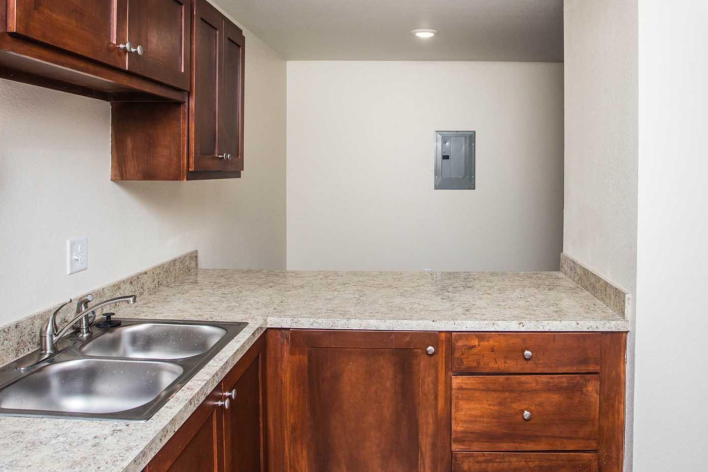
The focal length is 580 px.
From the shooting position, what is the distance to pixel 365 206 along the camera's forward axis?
4.75m

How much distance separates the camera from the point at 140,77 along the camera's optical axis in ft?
5.73

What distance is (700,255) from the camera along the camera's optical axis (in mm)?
1892

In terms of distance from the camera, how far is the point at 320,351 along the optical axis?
215 centimetres

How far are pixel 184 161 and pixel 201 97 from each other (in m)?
0.26

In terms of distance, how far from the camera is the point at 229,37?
2450 millimetres

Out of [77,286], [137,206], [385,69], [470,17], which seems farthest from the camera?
[385,69]

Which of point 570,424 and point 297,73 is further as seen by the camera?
point 297,73

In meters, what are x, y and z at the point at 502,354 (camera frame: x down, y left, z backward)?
(0.41, -0.53, -2.07)

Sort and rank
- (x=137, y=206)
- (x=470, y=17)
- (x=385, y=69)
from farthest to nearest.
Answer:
1. (x=385, y=69)
2. (x=470, y=17)
3. (x=137, y=206)

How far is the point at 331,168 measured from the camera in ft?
15.6

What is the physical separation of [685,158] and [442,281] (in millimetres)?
1158

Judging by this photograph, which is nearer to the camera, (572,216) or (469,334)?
(469,334)

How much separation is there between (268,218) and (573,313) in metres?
2.66

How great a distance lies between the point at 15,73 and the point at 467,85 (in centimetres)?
351

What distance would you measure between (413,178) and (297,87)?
1202 mm

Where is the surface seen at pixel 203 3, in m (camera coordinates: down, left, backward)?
(-0.88, 0.56, -2.16)

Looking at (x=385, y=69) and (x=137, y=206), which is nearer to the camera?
(x=137, y=206)

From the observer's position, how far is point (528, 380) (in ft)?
6.82

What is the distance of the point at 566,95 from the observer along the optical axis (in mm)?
2687

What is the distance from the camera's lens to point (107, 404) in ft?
5.69

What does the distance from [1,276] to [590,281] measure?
2060 mm

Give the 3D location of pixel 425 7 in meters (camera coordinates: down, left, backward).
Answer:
(-1.21, -0.38, -2.96)
